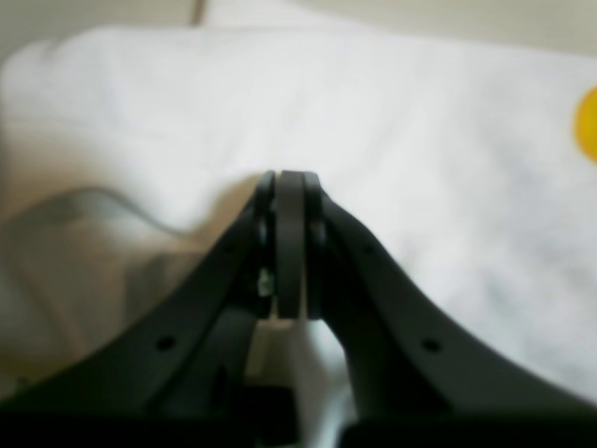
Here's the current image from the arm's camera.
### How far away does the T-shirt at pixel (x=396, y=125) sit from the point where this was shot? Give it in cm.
About 13.7 centimetres

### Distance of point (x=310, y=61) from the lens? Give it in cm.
About 13.5 centimetres

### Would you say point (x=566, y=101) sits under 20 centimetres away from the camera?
Yes

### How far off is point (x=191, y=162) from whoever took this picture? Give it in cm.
About 12.9 centimetres

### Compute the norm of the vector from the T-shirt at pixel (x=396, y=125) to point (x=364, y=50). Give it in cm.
About 3.3 centimetres

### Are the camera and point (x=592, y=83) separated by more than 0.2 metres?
No

